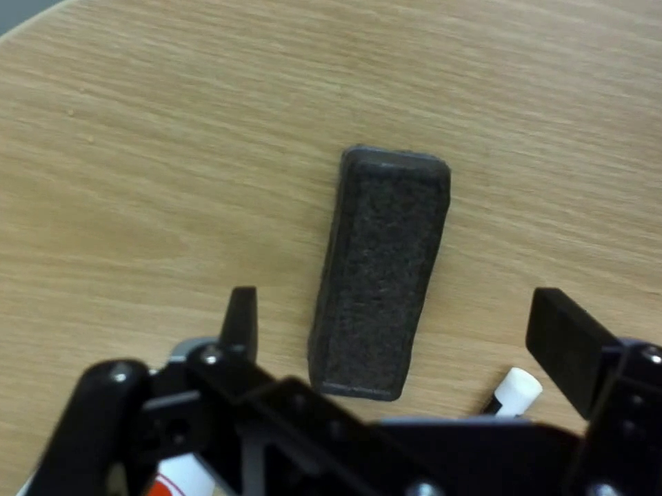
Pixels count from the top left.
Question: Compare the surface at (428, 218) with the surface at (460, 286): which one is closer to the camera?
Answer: The surface at (428, 218)

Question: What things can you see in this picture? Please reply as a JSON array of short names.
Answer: ["dark rectangular block", "wooden table", "black gripper", "white-tipped black object", "white object with a red mark"]

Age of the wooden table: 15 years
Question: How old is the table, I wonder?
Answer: The table is 15 years old.

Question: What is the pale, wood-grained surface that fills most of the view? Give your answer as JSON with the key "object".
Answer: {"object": "table"}

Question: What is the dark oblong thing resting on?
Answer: A light wood-grain tabletop

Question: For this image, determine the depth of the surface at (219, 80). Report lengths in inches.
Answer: 9.2 inches

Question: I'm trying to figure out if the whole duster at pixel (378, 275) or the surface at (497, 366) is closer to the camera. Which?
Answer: The whole duster at pixel (378, 275)

